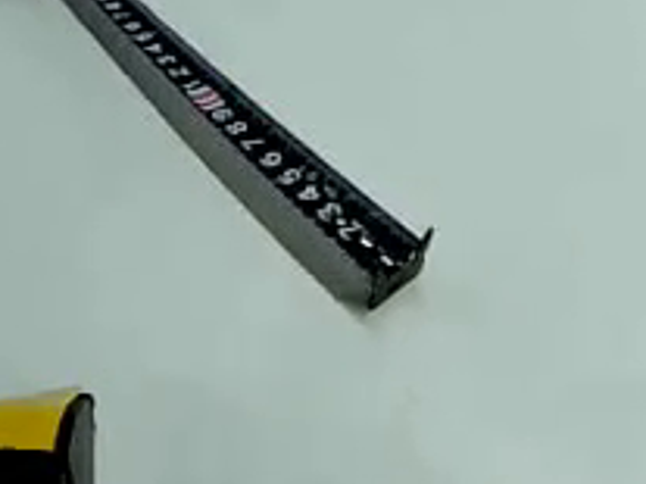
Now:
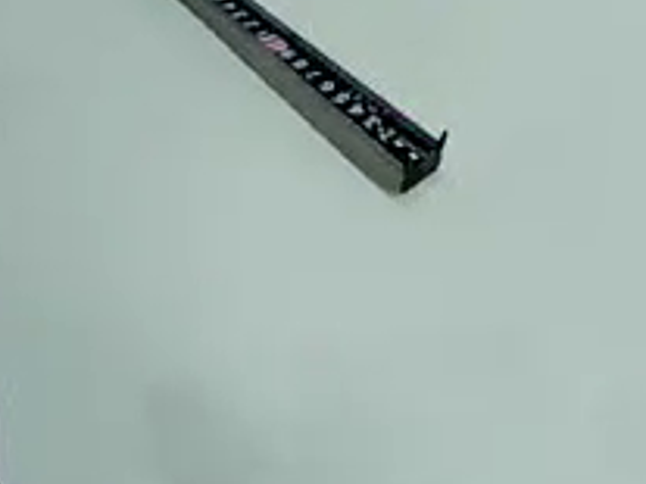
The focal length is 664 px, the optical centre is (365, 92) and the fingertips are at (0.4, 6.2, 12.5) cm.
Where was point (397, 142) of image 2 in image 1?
[364, 240]
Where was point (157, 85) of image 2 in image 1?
[60, 152]
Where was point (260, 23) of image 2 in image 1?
[191, 71]
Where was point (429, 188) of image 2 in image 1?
[403, 304]
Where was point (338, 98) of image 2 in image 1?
[285, 176]
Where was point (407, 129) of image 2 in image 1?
[378, 222]
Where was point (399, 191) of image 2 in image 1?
[365, 306]
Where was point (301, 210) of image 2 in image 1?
[230, 332]
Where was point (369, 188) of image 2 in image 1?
[325, 300]
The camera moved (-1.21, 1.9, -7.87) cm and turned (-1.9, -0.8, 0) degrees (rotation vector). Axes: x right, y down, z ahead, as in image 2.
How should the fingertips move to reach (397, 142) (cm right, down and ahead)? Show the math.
In image 1: (364, 240)
Lens distortion: small
With the camera's turn undone = (364, 240) rotated by (1.9, 0.8, 0) degrees = (373, 217)
Shift in y = 217 - 142 = 75 px
Pixels from centre = 217 - 92 = 125 px
Depth = (focal length × move down - pixels from centre × move ahead) / shift = (664 × 1.9 - 125 × (-7.87)) / 75 = (1261.6 - (-983.75)) / 75 = 2245.35 / 75 = 29.9 cm
Right of the camera = (x - centre x) × depth / focal length = (397 - 365) × 29.9 / 664 = 1.4 cm
Down from the camera = (y - centre y) × depth / focal length = (142 - 92) × 29.9 / 664 = 2.3 cm
Offset = (right, down, depth) - fingertips = (1.4, 2.3, 29.9) - (0.4, 6.2, 12.5) = (1.0, -3.9, 17.4) cm
Would the fingertips close on that exact spot? no
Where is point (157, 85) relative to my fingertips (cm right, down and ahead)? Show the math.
In image 1: (60, 152)
Lens distortion: too large to triangulate
Depth ≈ 32.1 cm
Right of the camera ≈ -10.4 cm
Down from the camera ≈ -0.3 cm
Offset = (right, down, depth) - fingertips = (-10.4, -0.3, 32.1) - (0.4, 6.2, 12.5) = (-10.8, -6.5, 19.6) cm
Would the fingertips close on that exact spot? no
